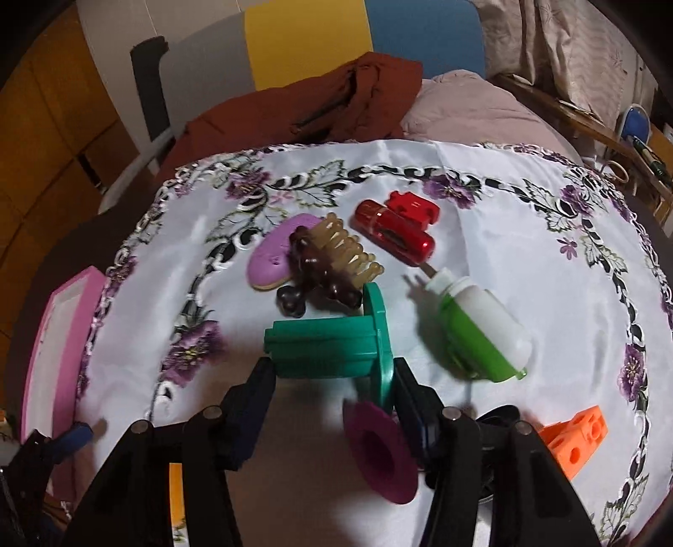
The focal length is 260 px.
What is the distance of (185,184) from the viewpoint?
12.56 inches

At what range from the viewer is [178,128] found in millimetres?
701

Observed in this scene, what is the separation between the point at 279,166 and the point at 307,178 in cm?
5.7

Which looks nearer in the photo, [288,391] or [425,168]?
[288,391]

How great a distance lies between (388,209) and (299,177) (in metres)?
0.13

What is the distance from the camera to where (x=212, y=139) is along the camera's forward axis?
501mm

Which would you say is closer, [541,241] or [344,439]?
[344,439]

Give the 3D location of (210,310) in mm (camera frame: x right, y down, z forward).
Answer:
(-96, 13, 191)

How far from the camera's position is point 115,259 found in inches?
10.64

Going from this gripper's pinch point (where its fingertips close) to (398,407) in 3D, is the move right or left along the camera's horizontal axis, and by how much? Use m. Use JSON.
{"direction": "right", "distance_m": 0.027}

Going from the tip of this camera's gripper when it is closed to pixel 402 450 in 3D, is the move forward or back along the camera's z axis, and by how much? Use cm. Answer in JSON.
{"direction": "back", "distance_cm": 4.2}

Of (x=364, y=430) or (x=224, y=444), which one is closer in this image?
(x=224, y=444)

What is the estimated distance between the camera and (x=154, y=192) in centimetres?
34.2

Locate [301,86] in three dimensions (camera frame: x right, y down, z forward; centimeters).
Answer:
(-7.6, -55.1, 51.7)

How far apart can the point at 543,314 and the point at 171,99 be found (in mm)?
1142

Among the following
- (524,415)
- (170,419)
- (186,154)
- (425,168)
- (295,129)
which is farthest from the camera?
(186,154)

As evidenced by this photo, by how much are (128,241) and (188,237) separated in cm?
13.8

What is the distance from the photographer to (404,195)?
22.1cm

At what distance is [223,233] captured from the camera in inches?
9.46

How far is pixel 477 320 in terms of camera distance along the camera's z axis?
119 millimetres

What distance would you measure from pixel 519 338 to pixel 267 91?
0.79m

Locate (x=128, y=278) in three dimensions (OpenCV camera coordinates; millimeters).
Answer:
(-241, -19, 237)

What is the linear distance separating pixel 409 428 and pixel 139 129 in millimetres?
1620

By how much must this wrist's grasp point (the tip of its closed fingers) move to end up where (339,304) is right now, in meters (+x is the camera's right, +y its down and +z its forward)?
(0.005, -0.029, 0.050)

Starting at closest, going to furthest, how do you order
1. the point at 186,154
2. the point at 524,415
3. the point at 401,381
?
the point at 401,381
the point at 524,415
the point at 186,154

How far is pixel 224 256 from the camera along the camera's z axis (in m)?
0.22

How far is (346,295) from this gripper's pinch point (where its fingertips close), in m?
0.04
